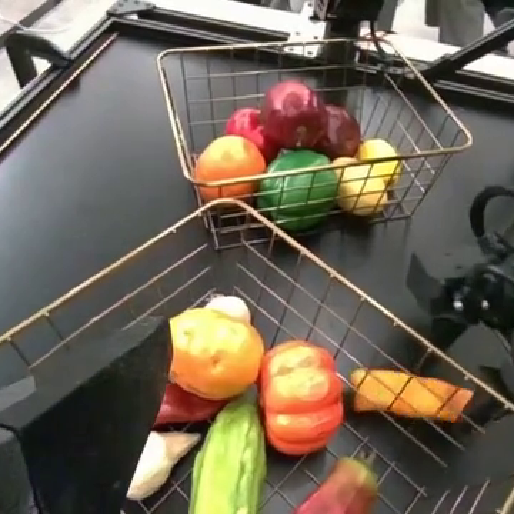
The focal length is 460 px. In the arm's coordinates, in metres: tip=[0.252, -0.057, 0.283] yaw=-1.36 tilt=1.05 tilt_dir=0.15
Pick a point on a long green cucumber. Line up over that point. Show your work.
Long green cucumber: at (229, 457)
Where the gripper would land: below the picture
Gap right in the picture ≈ -0.038 m
Gap up in the picture ≈ 0.047 m
Picture right, in the arm's axes = (cos(yaw), sin(yaw)) = (cos(-1.36), sin(-1.36)) = (0.209, -0.978)
Picture up, in the arm's axes = (-sin(yaw), cos(yaw)) = (0.978, 0.209)
Move = gap right × picture right + gap up × picture up = -0.038 × (0.209, -0.978) + 0.047 × (0.978, 0.209) = (0.038, 0.047) m
New position = tip + move = (0.252, -0.057) + (0.038, 0.047) = (0.290, -0.010) m
Distance to move = √(0.038² + 0.047²) = 0.060 m
Already lined up (within 0.02 m)? 0.060 ≥ 0.02, so no
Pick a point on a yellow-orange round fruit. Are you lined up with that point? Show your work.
Yellow-orange round fruit: at (214, 351)
Where the gripper would land: below the picture
Gap right in the picture ≈ -0.054 m
Gap up in the picture ≈ 0.106 m
Picture right, in the arm's axes = (cos(yaw), sin(yaw)) = (cos(-1.36), sin(-1.36)) = (0.209, -0.978)
Picture up, in the arm's axes = (-sin(yaw), cos(yaw)) = (0.978, 0.209)
Move = gap right × picture right + gap up × picture up = -0.054 × (0.209, -0.978) + 0.106 × (0.978, 0.209) = (0.092, 0.075) m
New position = tip + move = (0.252, -0.057) + (0.092, 0.075) = (0.344, 0.018) m
Distance to move = √(0.092² + 0.075²) = 0.119 m
Lined up (within 0.02 m)? 0.119 ≥ 0.02, so no
